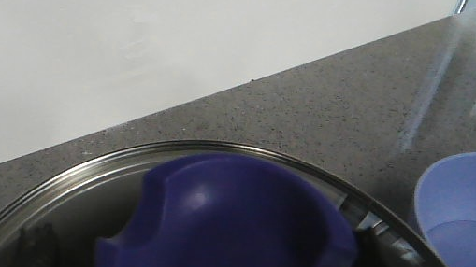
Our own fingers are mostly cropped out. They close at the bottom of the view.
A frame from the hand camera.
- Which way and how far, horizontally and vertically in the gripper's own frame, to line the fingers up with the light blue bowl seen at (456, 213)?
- 18.7 centimeters right, then 10.5 centimeters down
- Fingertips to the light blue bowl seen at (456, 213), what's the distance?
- 29.0 centimeters
